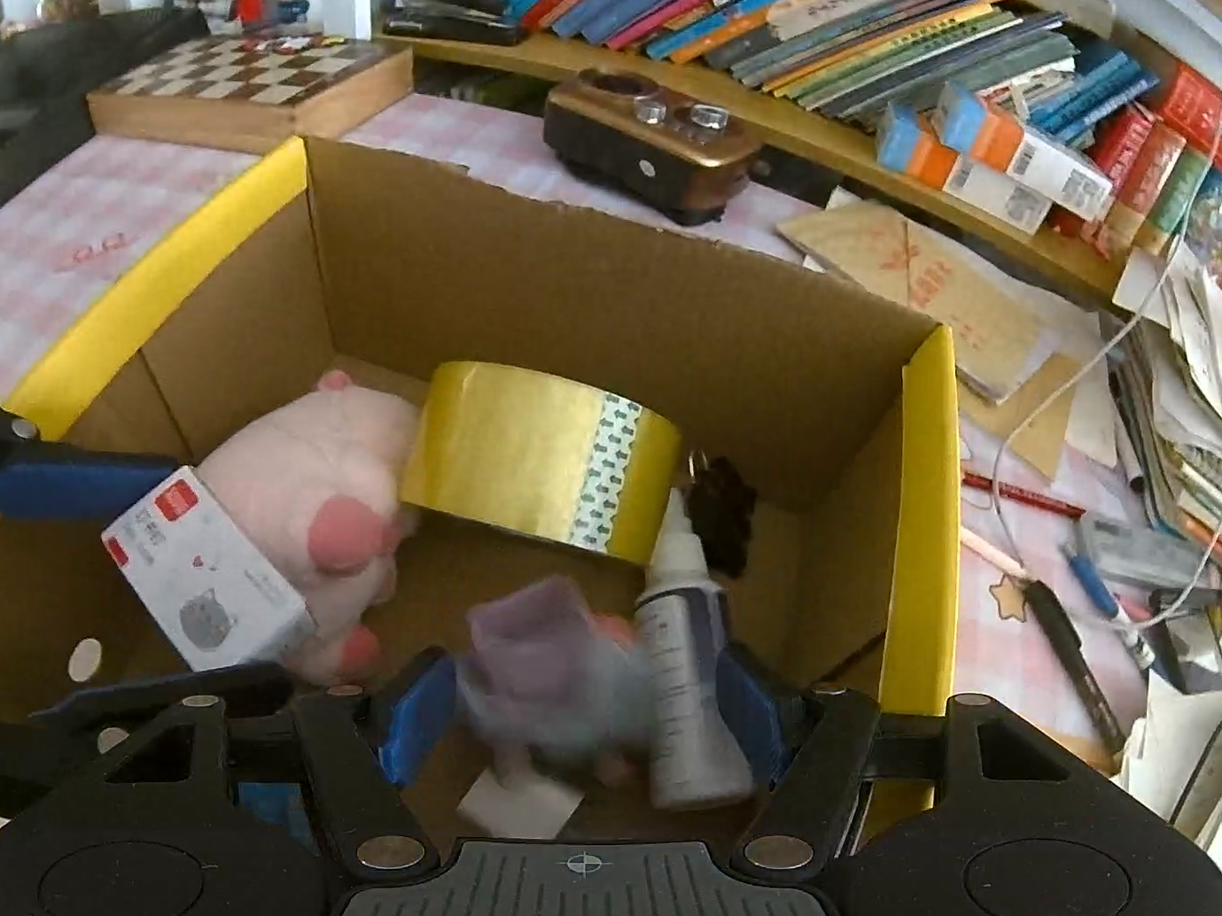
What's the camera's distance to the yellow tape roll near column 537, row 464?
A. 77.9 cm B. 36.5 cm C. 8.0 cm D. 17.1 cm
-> D
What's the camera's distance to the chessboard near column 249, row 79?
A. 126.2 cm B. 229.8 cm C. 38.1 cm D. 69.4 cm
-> C
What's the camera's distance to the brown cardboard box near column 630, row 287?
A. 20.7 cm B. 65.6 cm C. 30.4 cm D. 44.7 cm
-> A
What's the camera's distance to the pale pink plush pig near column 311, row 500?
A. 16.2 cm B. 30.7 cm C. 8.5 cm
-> A
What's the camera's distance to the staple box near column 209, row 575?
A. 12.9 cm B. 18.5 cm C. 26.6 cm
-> A
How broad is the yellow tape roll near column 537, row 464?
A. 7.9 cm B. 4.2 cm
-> B
